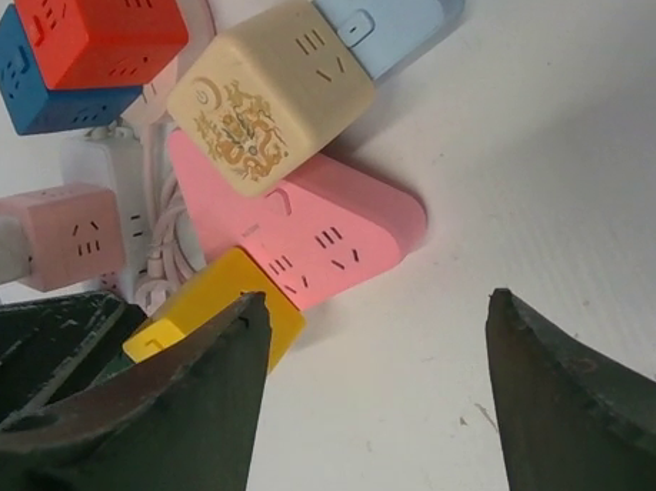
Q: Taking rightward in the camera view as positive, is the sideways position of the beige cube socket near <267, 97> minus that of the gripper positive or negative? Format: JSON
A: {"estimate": "negative"}
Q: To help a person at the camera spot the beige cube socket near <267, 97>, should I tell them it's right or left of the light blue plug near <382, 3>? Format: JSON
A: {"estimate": "left"}
